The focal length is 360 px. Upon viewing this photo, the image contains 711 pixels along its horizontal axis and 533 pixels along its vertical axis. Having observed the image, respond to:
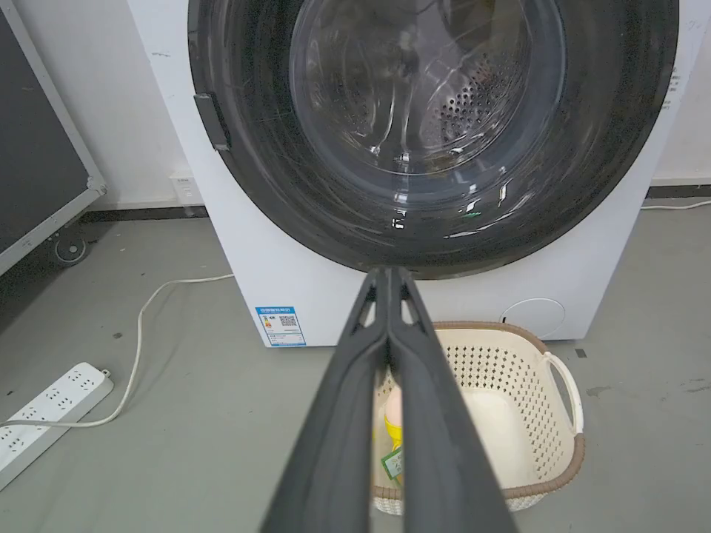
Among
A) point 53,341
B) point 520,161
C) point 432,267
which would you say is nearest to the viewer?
point 520,161

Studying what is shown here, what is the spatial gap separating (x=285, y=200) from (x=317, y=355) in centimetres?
37.2

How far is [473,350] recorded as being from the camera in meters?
0.570

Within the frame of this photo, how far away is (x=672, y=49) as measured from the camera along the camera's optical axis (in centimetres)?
29.0

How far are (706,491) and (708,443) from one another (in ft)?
0.263

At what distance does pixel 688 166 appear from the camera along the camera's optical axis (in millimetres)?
914

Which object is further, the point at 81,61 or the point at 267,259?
the point at 81,61

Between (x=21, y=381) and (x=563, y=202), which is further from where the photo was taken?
(x=21, y=381)

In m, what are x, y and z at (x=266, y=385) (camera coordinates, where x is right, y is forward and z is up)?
(-0.166, 0.701, -0.223)

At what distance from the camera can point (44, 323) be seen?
950 mm

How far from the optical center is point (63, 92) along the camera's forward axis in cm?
102.6

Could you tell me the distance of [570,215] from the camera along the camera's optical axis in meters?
0.414

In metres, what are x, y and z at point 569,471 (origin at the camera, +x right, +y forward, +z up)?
(0.228, 0.362, -0.222)

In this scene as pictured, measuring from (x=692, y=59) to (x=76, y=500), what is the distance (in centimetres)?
102.6

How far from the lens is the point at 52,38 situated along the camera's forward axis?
936mm

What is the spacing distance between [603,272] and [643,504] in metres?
0.333

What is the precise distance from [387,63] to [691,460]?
0.716 metres

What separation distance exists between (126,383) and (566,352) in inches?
34.01

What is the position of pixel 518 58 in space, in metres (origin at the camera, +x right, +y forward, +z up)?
(0.189, 0.394, 0.245)

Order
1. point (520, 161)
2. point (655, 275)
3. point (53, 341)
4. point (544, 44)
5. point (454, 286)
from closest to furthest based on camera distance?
point (544, 44) < point (520, 161) < point (454, 286) < point (655, 275) < point (53, 341)

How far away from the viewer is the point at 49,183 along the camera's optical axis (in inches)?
39.27

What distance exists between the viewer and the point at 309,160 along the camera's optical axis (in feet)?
1.524

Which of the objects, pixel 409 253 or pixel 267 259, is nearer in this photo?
pixel 409 253
